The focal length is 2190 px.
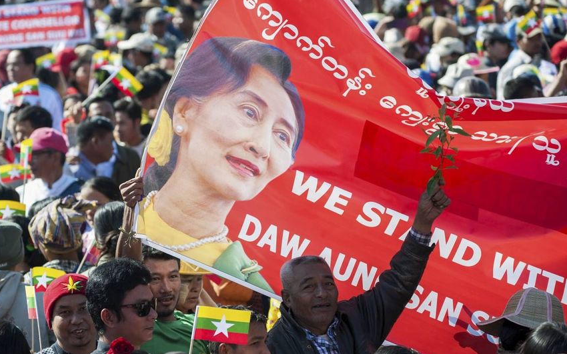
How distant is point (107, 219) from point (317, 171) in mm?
1457

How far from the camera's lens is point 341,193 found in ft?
37.2

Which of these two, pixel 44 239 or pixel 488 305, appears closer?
pixel 488 305

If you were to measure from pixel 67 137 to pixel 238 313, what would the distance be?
11.3 metres

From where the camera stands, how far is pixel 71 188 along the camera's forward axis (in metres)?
16.6

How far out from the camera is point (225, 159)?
11.3 metres

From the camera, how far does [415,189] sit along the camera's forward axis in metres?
11.3

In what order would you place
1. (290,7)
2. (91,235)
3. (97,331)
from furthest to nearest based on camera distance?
(91,235) > (290,7) > (97,331)

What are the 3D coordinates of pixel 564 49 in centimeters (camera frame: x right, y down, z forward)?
(288, -131, 2246)

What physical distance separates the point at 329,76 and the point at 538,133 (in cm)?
114

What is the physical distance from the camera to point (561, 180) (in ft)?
36.5

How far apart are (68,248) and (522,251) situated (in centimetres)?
320

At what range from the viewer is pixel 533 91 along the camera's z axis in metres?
18.4

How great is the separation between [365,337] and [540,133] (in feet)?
5.48

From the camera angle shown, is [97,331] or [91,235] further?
[91,235]

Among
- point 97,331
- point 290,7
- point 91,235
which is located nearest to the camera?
point 97,331

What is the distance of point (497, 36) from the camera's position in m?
25.0

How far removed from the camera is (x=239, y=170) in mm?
11296

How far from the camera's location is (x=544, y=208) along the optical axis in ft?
36.3

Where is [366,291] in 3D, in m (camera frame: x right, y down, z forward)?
(0.42, 0.57, 10.96)

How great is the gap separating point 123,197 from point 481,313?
190 cm

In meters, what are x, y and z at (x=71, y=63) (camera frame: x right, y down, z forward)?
(-2.68, -1.43, 27.64)
